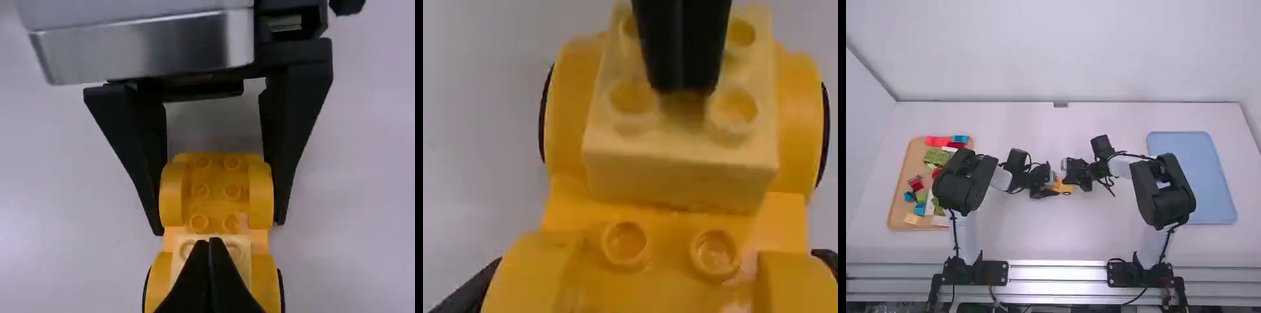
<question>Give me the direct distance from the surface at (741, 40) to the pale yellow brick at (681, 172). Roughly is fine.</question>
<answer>It's about 1 inch.</answer>
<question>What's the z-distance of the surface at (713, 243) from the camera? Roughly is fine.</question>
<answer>I'd say 3 inches.</answer>
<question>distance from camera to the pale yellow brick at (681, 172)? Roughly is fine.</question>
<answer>I'd say 3 inches.</answer>
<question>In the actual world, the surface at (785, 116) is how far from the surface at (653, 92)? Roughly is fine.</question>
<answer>Just about 1 inch.</answer>
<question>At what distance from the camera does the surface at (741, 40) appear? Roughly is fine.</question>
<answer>The surface at (741, 40) sits about 3 inches away.</answer>
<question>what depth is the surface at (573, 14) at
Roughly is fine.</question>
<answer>About 6 inches from the camera.</answer>
